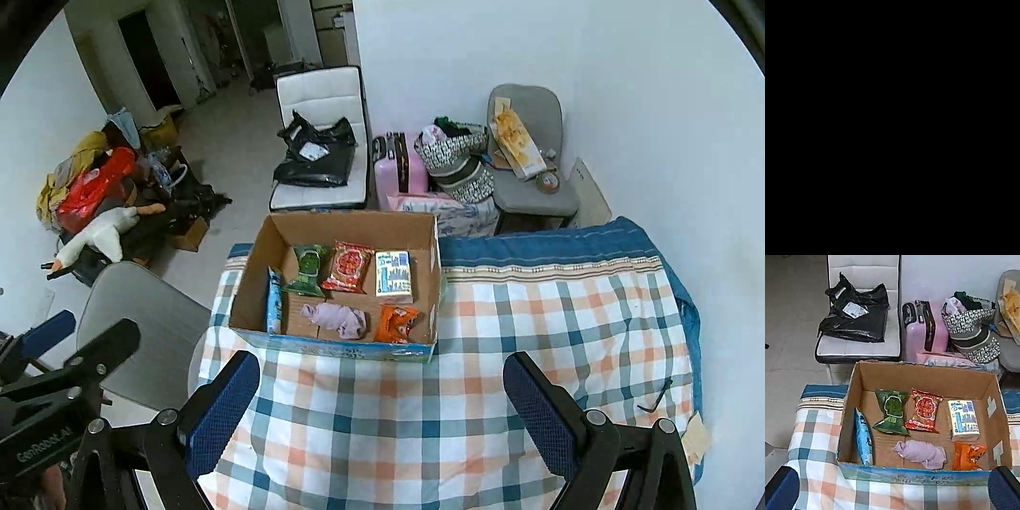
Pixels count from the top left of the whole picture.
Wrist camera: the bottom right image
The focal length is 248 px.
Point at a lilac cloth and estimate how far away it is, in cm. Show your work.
Location: (921, 453)
Edge pixels: (895, 446), (945, 461)
Apparent size = √((945 − 895)² + (461 − 446)²) = 52 px
Physical size ≈ 11.1 cm
Depth = focal length × physical size ÷ apparent size = 248 × 11.1 ÷ 52 = 52.9 cm
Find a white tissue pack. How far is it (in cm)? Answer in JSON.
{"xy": [964, 420], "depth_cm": 54.4}
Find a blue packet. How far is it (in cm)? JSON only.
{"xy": [863, 438], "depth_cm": 52.3}
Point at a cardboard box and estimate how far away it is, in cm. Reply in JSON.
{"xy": [998, 406], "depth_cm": 52.7}
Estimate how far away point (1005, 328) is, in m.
1.288
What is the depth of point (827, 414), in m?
0.598
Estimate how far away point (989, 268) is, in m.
1.175
